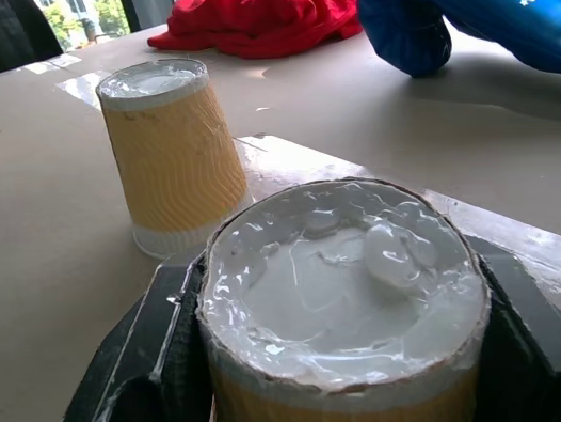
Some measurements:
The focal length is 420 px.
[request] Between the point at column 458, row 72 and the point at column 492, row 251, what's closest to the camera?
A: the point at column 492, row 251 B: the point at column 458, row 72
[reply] A
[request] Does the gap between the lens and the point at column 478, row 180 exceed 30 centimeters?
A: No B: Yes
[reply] A
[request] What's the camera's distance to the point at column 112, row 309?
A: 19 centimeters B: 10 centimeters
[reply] A
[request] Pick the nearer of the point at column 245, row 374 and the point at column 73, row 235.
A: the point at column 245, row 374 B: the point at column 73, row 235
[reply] A
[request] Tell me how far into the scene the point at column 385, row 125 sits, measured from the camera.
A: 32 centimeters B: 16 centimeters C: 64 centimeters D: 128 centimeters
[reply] A
